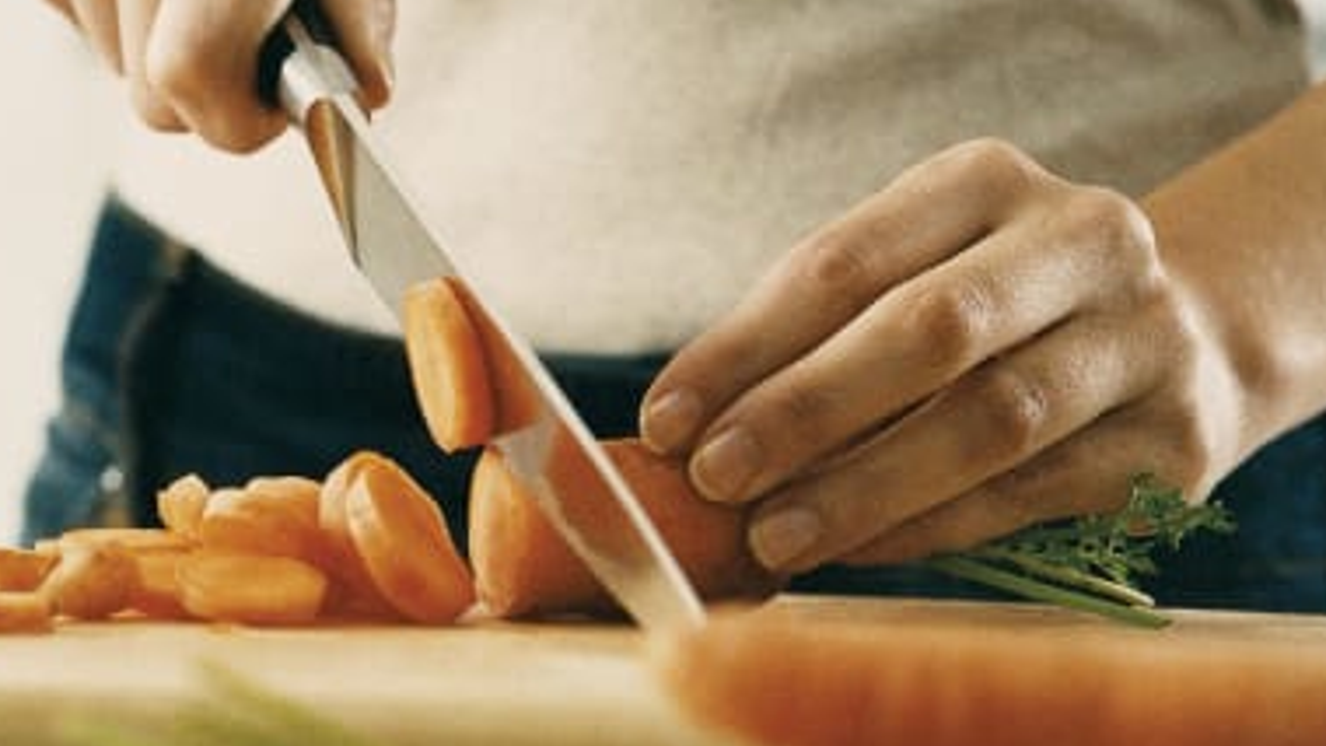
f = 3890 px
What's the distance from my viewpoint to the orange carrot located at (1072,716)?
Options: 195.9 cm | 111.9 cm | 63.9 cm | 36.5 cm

63.9 cm

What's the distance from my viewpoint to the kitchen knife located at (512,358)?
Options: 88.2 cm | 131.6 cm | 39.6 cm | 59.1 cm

88.2 cm

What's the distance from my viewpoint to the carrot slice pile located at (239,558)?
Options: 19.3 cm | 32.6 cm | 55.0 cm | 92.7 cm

92.7 cm

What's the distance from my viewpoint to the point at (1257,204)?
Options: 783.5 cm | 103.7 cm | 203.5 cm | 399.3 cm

103.7 cm

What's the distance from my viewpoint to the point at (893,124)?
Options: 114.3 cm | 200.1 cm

114.3 cm

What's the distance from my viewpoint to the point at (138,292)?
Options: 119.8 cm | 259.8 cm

119.8 cm

